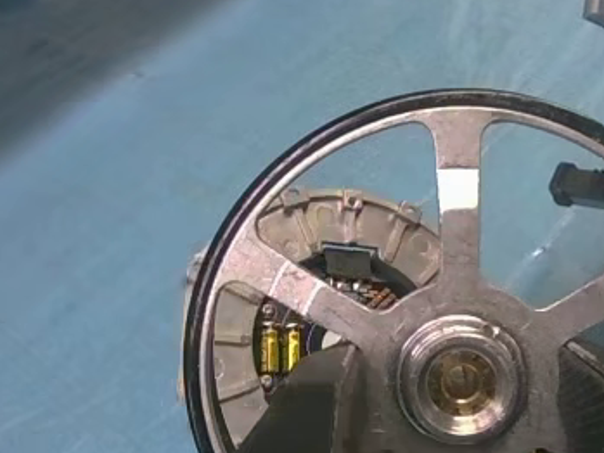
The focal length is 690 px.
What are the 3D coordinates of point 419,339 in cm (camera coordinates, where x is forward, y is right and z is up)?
(9.6, 1.7, -1.7)

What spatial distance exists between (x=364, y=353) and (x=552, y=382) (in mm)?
28

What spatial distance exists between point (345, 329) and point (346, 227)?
0.183 ft

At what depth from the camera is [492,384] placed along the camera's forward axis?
9.4cm

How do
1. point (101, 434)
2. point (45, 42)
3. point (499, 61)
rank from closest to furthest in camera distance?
point (101, 434)
point (499, 61)
point (45, 42)

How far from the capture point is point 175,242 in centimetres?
32.4

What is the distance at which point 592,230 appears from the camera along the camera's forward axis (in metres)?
0.26

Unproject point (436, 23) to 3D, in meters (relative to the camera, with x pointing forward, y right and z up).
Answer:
(0.394, 0.078, 0.115)

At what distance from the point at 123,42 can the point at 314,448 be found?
46.8 cm

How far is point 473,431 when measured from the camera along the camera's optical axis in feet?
0.31

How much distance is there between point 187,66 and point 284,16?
0.230ft

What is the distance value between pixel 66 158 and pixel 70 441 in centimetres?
19.6

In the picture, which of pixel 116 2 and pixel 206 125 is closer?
pixel 206 125

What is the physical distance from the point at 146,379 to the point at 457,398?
0.20 m

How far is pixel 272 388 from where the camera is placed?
4.93 inches

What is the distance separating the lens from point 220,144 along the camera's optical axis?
0.37 meters

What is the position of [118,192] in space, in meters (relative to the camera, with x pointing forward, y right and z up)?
(0.369, -0.094, 0.016)

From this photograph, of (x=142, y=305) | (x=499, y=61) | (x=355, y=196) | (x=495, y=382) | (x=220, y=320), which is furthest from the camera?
(x=499, y=61)

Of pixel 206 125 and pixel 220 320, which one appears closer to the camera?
pixel 220 320

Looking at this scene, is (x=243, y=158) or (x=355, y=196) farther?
(x=243, y=158)

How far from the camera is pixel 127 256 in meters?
0.33

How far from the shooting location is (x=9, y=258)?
35.6cm

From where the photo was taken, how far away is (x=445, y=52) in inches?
14.61
